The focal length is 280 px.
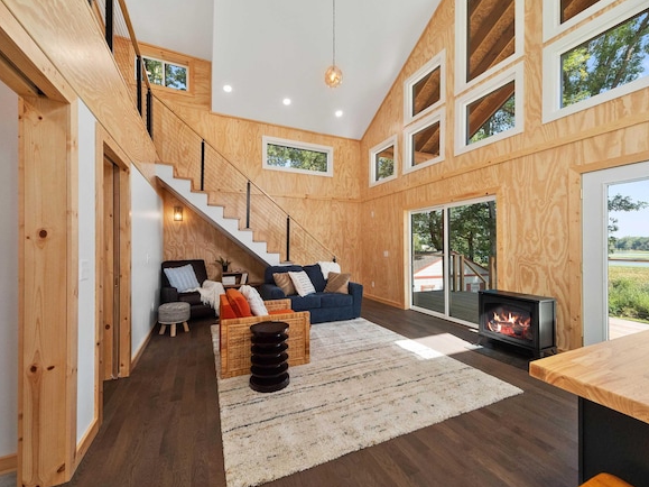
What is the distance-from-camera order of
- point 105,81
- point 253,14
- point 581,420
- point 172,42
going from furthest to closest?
point 172,42, point 253,14, point 105,81, point 581,420

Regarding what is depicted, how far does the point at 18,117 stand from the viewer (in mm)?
1562

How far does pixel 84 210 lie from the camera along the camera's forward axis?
1809 mm

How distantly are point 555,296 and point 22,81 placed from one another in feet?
16.7

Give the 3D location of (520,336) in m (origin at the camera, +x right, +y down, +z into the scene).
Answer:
(2.37, 1.13, 3.43)

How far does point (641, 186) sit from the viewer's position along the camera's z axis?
2958 millimetres

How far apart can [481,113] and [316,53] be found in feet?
11.2

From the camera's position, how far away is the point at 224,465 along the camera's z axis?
5.55 ft

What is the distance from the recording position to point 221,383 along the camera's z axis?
8.86 feet

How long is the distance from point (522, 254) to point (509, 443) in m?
2.79

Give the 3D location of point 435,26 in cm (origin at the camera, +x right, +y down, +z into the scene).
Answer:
(208, -407, 545)

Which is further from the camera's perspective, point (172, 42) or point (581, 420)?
point (172, 42)

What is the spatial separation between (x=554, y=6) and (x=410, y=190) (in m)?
3.10

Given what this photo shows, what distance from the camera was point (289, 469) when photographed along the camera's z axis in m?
1.66

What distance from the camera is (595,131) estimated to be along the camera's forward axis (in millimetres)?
3195

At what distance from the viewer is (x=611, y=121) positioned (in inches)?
121

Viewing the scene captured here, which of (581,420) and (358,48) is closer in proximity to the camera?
(581,420)

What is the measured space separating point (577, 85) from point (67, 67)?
4.93 meters

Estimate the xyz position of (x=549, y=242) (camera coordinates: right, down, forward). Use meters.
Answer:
(2.85, 0.00, 3.63)

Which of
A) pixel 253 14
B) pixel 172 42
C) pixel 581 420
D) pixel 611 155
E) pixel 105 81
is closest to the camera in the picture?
pixel 581 420

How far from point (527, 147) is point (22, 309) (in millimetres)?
5193

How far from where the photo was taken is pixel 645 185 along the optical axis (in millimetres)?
2933

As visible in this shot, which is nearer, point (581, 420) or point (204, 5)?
point (581, 420)
